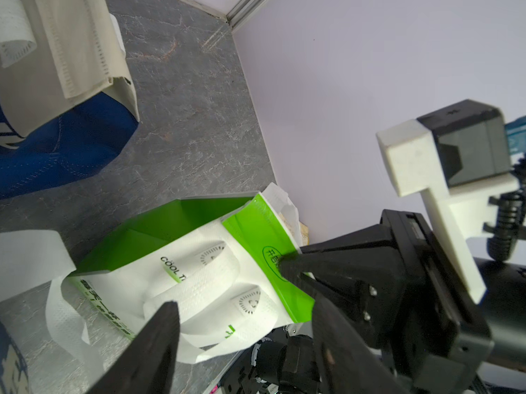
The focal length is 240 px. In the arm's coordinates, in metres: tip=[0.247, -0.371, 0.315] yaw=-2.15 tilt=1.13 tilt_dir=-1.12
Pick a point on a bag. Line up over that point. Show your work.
Bag: pixel (24, 88)
Going straight down, the gripper lands at: (57, 301)
Error right in the picture ≈ -0.088 m
Error up in the picture ≈ 0.112 m
Picture right, in the arm's axes = (cos(yaw), sin(yaw)) = (cos(-2.15), sin(-2.15)) = (-0.547, -0.837)
Picture up, in the arm's axes = (-sin(yaw), cos(yaw)) = (0.837, -0.547)
Move = error right * picture right + error up * picture up = -0.088 * (-0.547, -0.837) + 0.112 * (0.837, -0.547) = (0.142, 0.012) m
Goal = tip + move = (0.247, -0.371) + (0.142, 0.012) = (0.389, -0.359) m
Length of the move = sqrt(0.142^2 + 0.012^2) = 0.143 m
Lined up to begin with (within 0.02 m)? 0.143 >= 0.02, so no
